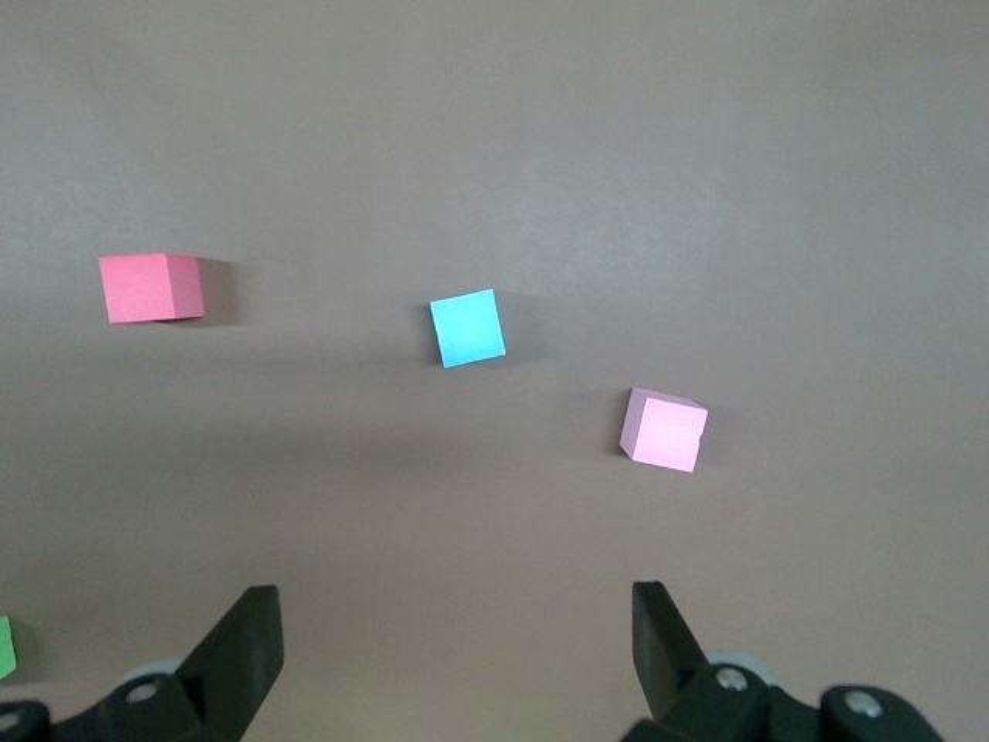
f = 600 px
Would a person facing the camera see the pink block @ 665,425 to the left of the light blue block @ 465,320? yes
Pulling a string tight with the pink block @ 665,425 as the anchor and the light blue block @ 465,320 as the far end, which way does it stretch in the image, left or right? left
